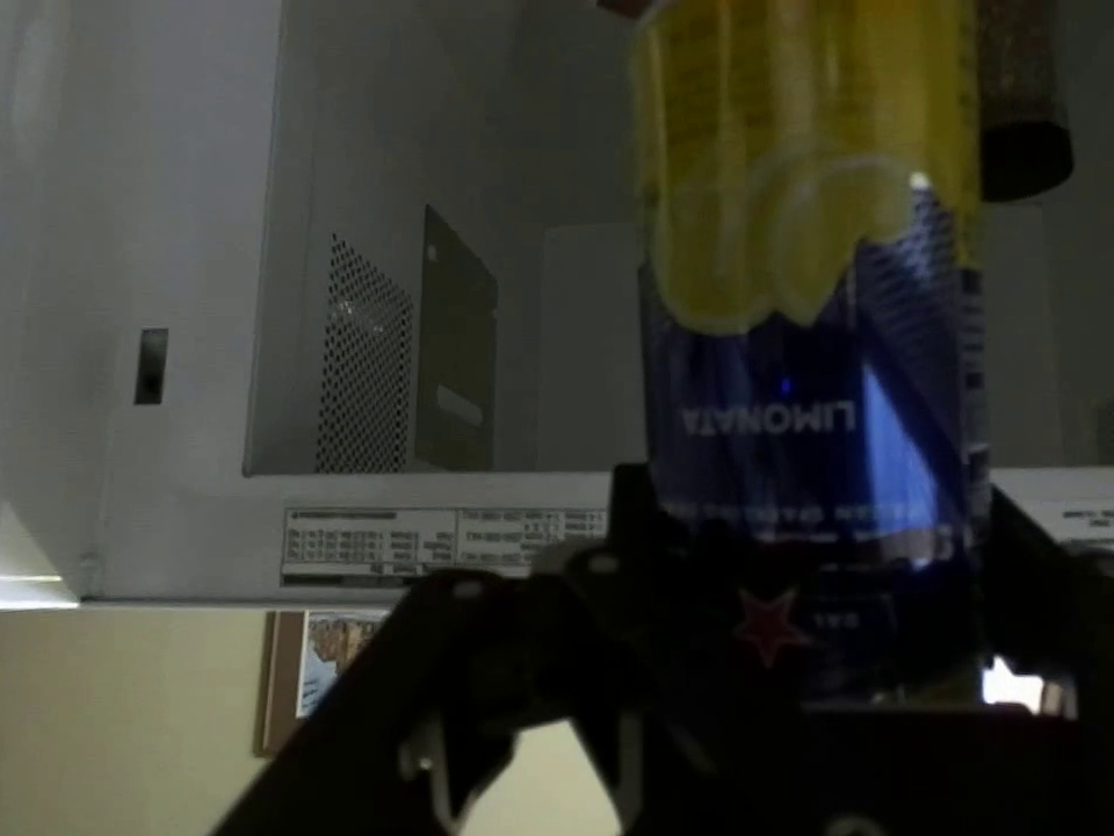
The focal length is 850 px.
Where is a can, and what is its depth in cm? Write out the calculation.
Pixel: (805, 106)
Opposite edges: (644, 354), (981, 344)
Span in pixels = √((981 − 644)² + (354 − 344)²) = 337 px
Actual span ≈ 5.2 cm
Distance from the camera = focal length × actual span ÷ span in pixels = 850 × 5.2 ÷ 337 = 13.1 cm
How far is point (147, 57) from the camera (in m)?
0.275
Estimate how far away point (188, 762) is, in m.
2.047
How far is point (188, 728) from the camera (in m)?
2.058
